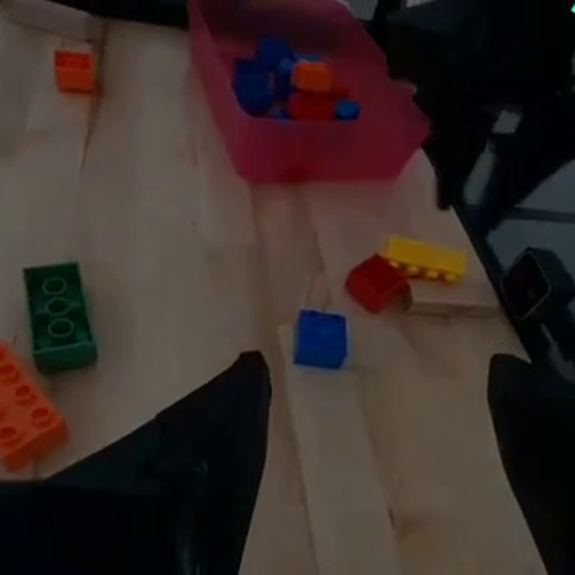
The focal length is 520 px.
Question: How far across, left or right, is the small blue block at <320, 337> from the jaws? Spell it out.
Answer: Left: twenty-three millimetres

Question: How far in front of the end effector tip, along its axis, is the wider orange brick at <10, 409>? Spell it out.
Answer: One hundred twenty-six millimetres

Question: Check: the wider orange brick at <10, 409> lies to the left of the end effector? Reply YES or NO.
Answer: YES

